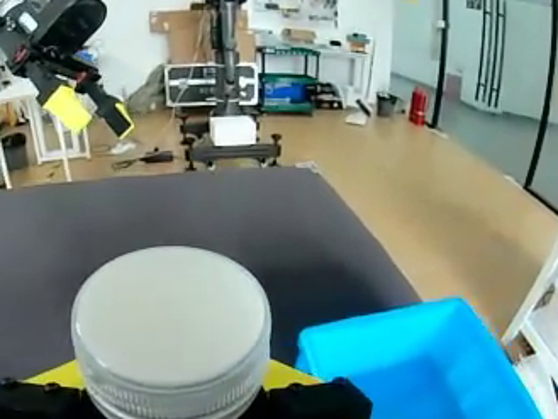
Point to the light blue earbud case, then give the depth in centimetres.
I can't tell, because I don't see any light blue earbud case.

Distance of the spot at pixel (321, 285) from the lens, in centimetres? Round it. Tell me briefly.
41 cm from the camera.

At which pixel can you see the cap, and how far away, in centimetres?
(172, 341), 7 cm

